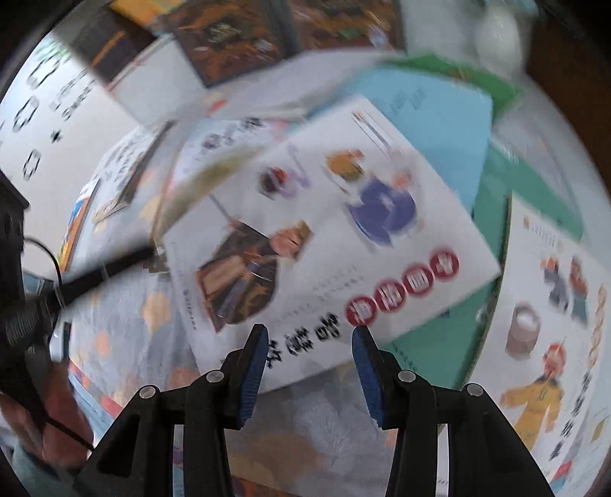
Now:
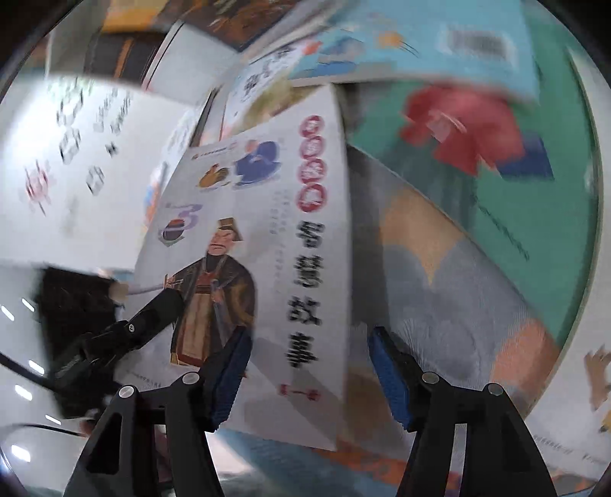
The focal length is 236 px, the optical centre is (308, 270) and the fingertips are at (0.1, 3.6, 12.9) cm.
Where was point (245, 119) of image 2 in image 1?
[194, 182]
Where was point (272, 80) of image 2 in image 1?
[232, 153]
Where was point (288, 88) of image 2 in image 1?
[247, 172]
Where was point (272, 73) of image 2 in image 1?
[233, 144]
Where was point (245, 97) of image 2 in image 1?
[200, 156]
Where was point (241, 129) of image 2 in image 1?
[188, 192]
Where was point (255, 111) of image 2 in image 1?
[206, 179]
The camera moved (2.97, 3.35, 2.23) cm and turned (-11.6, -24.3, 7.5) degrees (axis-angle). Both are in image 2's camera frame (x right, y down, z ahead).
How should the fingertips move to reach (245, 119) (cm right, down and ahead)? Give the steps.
In image 1: (194, 182)
Lens distortion: too large to triangulate
Depth ≈ 21.1 cm
Right of the camera ≈ -6.8 cm
Down from the camera ≈ -16.4 cm
From the fingertips = (right, down, depth) - fingertips = (-6.8, -16.4, 21.1) - (0.1, 3.6, 12.9) = (-6.9, -20.0, 8.2) cm
If I closed now, would that point be between the fingertips? no
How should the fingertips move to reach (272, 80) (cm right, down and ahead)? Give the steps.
In image 1: (232, 153)
Lens distortion: too large to triangulate
Depth ≈ 18.0 cm
Right of the camera ≈ -3.6 cm
Down from the camera ≈ -19.3 cm
From the fingertips = (right, down, depth) - fingertips = (-3.6, -19.3, 18.0) - (0.1, 3.6, 12.9) = (-3.7, -22.9, 5.1) cm
If I closed now, would that point be between the fingertips? no
